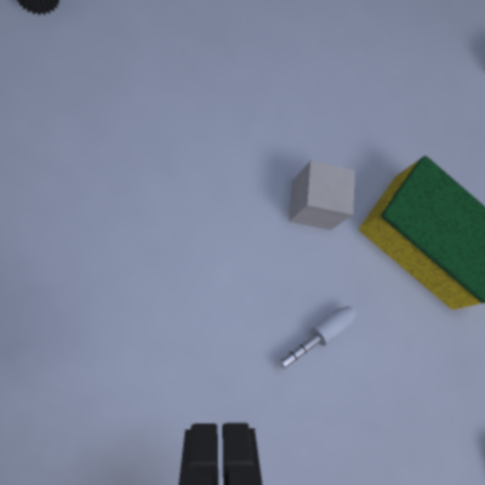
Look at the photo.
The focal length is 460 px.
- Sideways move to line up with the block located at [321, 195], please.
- right: 6.1 cm
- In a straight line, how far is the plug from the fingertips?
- 13.5 cm
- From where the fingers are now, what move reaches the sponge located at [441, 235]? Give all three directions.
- right: 13.7 cm, up: 4.8 cm and forward: 14.5 cm
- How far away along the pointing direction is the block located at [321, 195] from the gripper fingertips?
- 14.2 cm
